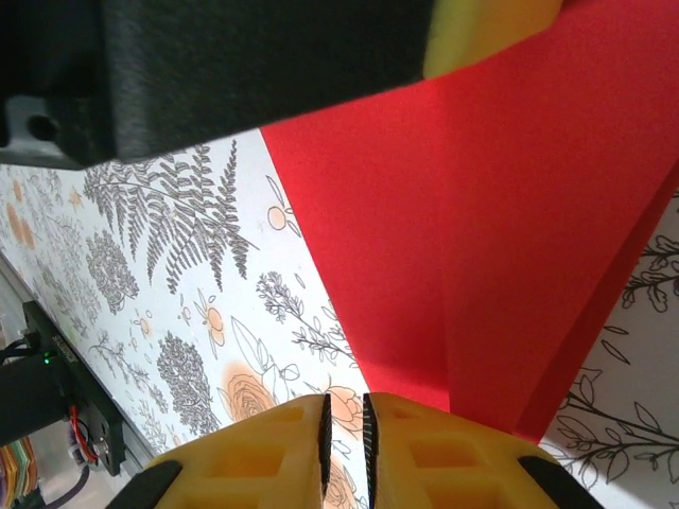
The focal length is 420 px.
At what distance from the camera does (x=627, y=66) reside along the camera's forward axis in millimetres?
65

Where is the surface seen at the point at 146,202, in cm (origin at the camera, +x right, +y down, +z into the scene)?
(-9.2, -2.4, 19.3)

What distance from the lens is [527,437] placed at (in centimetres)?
9.2

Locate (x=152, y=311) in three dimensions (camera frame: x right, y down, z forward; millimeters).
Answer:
(-102, 30, 220)

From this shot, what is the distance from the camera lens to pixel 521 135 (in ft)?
0.25

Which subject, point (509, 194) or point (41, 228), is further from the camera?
point (41, 228)

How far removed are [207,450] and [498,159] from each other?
0.242ft

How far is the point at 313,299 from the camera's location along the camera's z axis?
0.13 m

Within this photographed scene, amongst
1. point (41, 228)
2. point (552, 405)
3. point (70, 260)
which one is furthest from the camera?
point (41, 228)

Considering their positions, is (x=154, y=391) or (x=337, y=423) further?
(x=154, y=391)

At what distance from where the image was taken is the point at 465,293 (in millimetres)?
93

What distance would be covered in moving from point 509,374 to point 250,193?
0.10m

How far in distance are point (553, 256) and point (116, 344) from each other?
281 mm

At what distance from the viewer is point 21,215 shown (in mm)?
365

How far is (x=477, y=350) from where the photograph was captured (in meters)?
0.10

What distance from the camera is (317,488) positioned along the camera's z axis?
0.06 m

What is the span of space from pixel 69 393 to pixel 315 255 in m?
0.34

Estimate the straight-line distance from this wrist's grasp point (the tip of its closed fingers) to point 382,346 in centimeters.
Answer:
2.6

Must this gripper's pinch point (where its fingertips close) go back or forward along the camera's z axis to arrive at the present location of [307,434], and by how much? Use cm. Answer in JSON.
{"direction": "back", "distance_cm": 2.3}

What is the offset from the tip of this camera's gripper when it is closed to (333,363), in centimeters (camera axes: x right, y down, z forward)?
(-0.4, -0.1, 4.0)

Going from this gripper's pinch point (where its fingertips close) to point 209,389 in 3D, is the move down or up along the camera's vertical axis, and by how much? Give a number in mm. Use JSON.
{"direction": "down", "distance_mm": 30}

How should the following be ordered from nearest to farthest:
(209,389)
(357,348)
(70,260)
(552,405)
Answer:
(552,405) < (357,348) < (209,389) < (70,260)

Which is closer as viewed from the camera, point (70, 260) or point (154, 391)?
point (154, 391)

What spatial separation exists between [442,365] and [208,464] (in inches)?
2.39

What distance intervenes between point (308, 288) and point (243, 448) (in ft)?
0.22

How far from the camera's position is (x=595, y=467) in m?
0.09

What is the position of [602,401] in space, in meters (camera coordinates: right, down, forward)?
(0.052, 0.029, 0.082)
